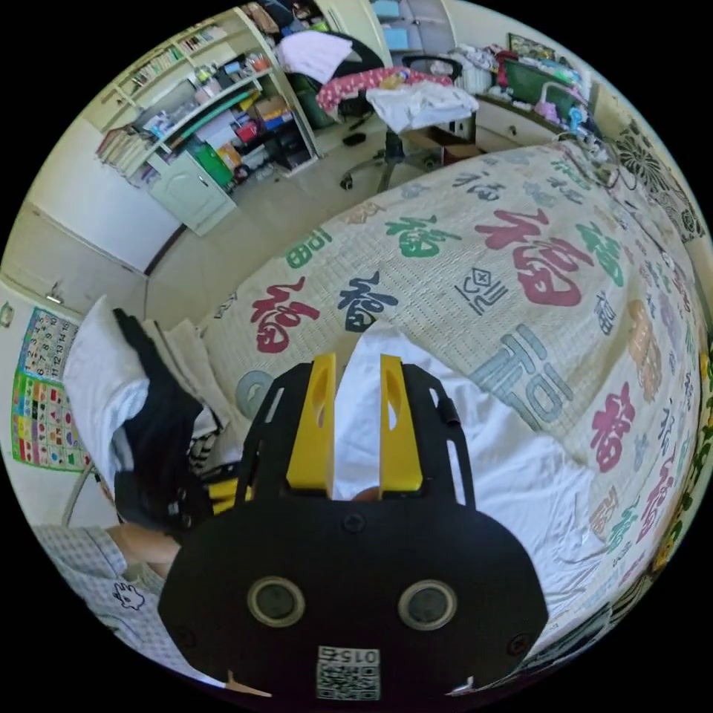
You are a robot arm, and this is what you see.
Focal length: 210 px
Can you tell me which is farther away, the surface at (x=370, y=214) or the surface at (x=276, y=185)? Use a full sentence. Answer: Measured from the camera, the farther of the surface at (x=370, y=214) and the surface at (x=276, y=185) is the surface at (x=276, y=185).
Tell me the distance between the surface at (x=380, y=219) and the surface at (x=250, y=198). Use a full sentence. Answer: Taking depth into account, the surface at (x=380, y=219) and the surface at (x=250, y=198) are 1769mm apart.
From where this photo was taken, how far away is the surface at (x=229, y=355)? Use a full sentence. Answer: The estimated depth of the surface at (x=229, y=355) from the camera is 303mm.
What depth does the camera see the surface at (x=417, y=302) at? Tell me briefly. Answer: The depth of the surface at (x=417, y=302) is 257mm.
